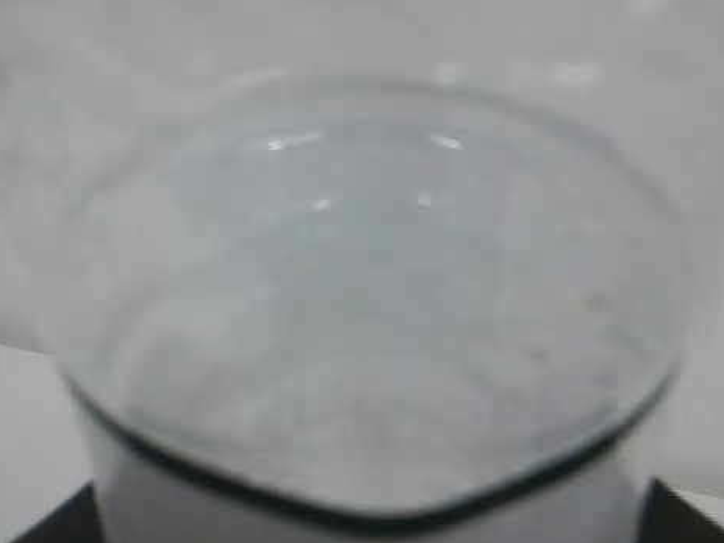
Q1. Let me know the depth of point (317, 38).
A1. 0.29 m

Q2. Which has the lower depth value, point (542, 28) or point (715, 490)?
A2. point (542, 28)

Q3. From the camera, how far is point (233, 2)?
A3. 0.29 m

Q4. How far apart, point to point, are point (294, 19) and point (317, 38)?
A4. 0.01 m

Q5. Estimate the camera's range to point (667, 27).
A5. 0.27 m

Q6. Looking at this photo, what's the depth of point (13, 414)?
A6. 0.33 m

Q7. What's the length of the vector from point (715, 490) to point (233, 2)?
A7. 0.29 m

